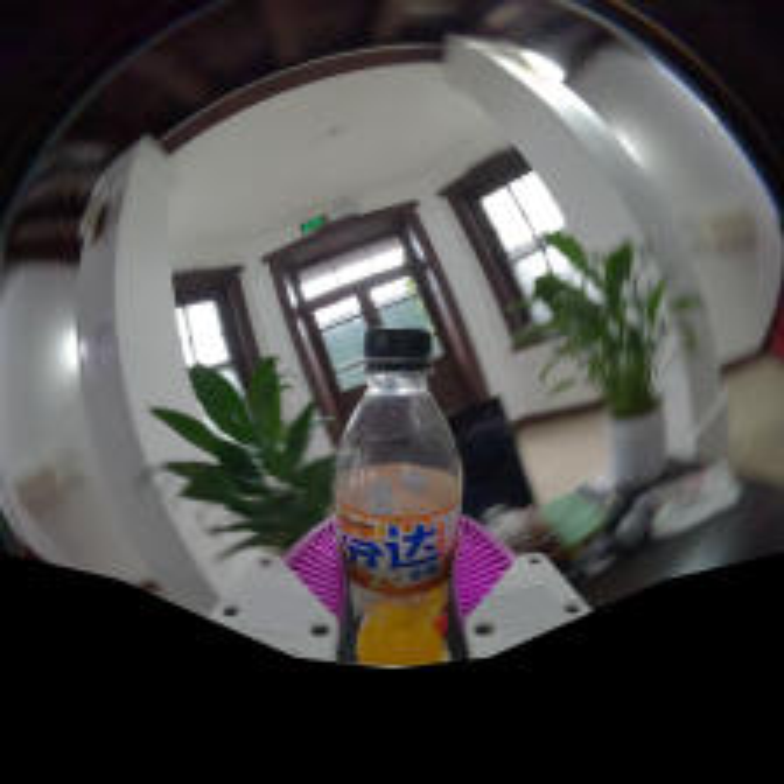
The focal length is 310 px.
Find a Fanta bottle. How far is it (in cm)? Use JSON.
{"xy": [397, 474], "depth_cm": 9.7}
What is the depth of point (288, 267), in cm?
368.6
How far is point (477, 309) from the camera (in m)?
3.40
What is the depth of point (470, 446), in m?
0.94
